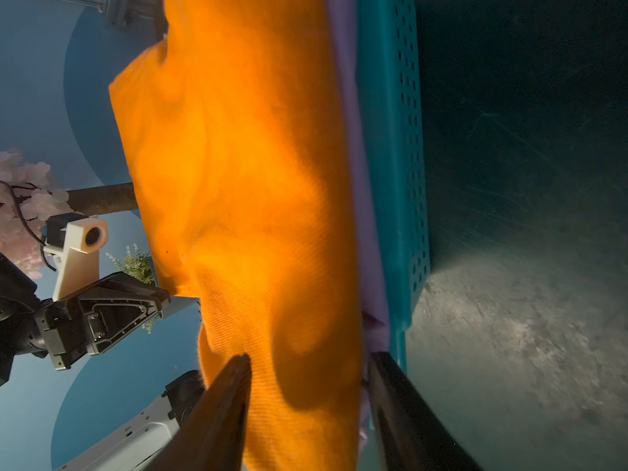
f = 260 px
In this image, the depth of the spot at pixel (451, 56) is roughly 17 centimeters.
The distance from the spot at pixel (451, 56) to the spot at pixel (612, 67) is 7 centimeters.
The distance separating the spot at pixel (10, 177) and the spot at pixel (481, 381) is roughly 66 centimeters.
